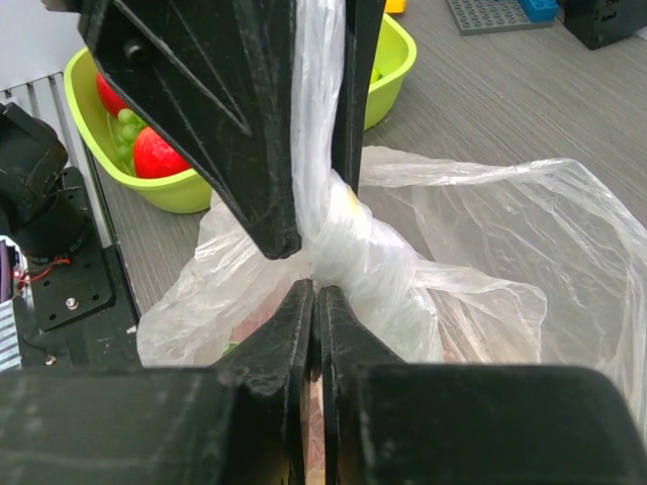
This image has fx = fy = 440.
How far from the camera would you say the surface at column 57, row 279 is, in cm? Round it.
The camera is 42 centimeters from the surface at column 57, row 279.
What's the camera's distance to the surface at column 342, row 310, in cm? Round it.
Somewhere near 12 centimeters.
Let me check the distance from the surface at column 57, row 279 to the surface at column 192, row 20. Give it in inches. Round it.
That's roughly 16 inches.
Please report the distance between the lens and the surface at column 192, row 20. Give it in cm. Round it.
The camera is 11 centimeters from the surface at column 192, row 20.
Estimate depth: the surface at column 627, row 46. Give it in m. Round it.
The surface at column 627, row 46 sits about 0.57 meters away.
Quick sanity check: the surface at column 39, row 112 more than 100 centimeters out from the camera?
no
